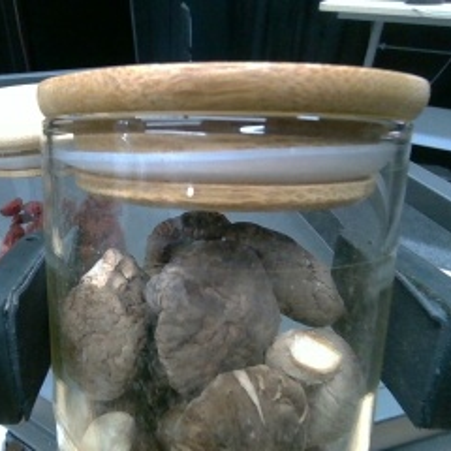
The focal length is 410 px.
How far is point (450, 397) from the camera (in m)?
0.069
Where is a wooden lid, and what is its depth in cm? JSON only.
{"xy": [294, 89], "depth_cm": 5.0}
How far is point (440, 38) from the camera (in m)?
1.461
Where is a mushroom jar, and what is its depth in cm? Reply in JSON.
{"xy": [226, 164], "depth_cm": 5.3}
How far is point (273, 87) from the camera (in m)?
0.050
